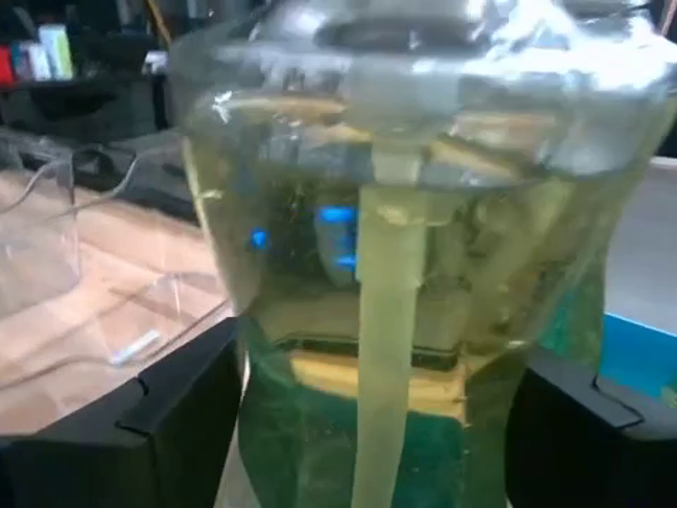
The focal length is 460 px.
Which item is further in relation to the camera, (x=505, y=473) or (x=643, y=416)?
(x=505, y=473)

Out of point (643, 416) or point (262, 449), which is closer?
point (643, 416)

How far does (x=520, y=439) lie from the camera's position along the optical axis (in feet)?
0.26

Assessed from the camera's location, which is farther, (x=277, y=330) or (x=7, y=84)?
(x=7, y=84)

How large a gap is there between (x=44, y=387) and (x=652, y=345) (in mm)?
347

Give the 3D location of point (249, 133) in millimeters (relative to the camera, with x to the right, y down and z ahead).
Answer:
(-14, -18, 69)

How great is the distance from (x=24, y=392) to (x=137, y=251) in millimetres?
189

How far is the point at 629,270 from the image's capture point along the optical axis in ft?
7.61

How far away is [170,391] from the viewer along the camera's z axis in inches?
2.65

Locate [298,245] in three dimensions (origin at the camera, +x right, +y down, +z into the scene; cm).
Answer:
(-0.6, -0.1, 7.0)

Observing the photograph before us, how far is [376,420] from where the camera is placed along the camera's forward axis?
72mm

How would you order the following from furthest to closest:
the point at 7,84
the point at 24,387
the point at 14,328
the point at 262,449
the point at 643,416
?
the point at 7,84
the point at 14,328
the point at 24,387
the point at 262,449
the point at 643,416

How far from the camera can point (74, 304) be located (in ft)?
1.13

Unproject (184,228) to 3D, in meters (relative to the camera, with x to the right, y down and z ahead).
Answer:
(-0.164, -0.027, 0.480)

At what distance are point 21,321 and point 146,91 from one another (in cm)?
433.7

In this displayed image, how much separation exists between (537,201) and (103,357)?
0.985ft

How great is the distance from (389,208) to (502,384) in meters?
0.04

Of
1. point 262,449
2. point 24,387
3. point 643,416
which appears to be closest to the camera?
point 643,416

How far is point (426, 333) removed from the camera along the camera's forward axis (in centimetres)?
7.0

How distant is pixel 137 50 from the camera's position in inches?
105.41

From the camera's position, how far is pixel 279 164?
0.07 m

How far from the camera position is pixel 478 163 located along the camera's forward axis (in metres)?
0.07

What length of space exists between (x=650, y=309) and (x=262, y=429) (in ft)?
7.71
